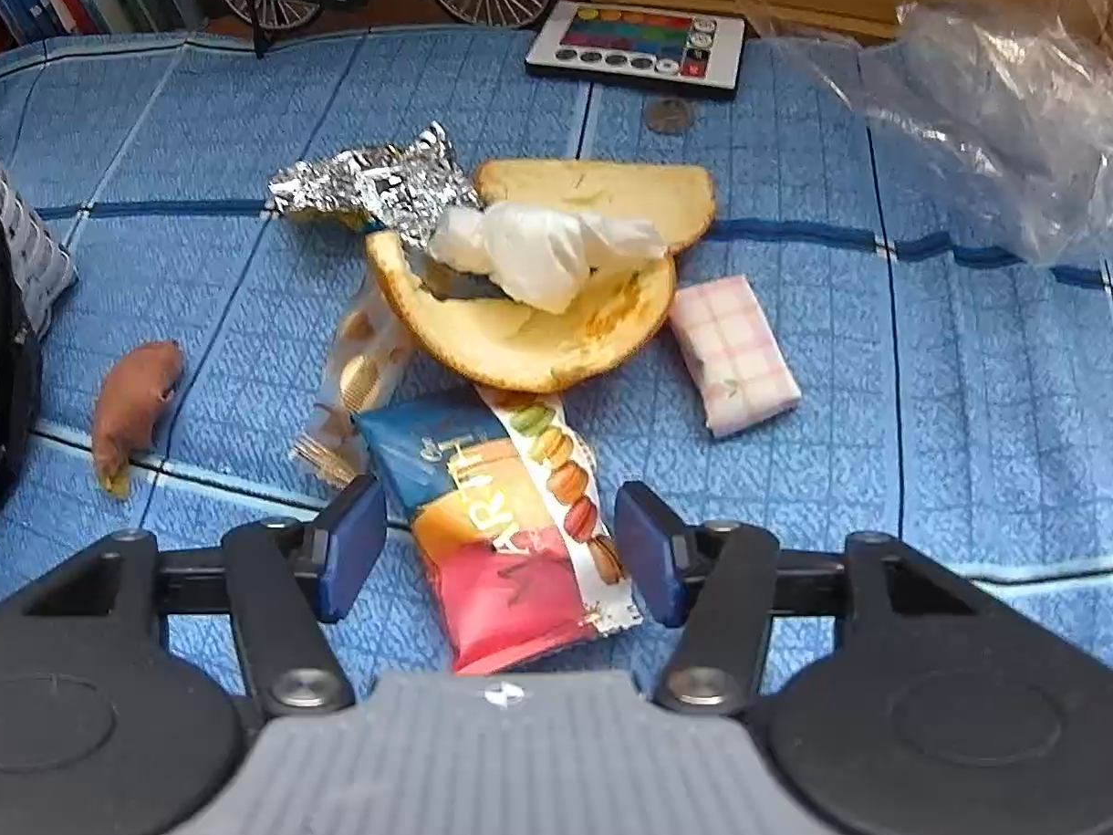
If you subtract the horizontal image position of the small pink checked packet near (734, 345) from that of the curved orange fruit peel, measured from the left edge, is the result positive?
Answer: no
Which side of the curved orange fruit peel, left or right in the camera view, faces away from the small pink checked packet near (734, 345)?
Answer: left
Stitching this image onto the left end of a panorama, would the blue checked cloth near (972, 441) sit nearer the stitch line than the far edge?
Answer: yes
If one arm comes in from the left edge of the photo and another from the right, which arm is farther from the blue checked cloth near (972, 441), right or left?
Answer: left
